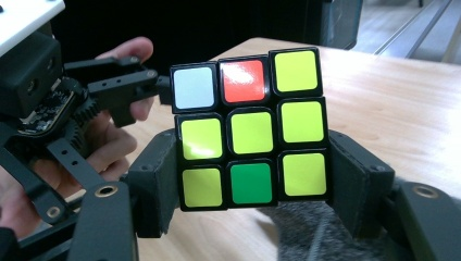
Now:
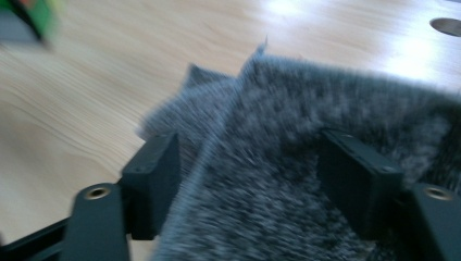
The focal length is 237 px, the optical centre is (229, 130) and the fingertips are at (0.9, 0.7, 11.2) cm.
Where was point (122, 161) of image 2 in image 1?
[239, 225]
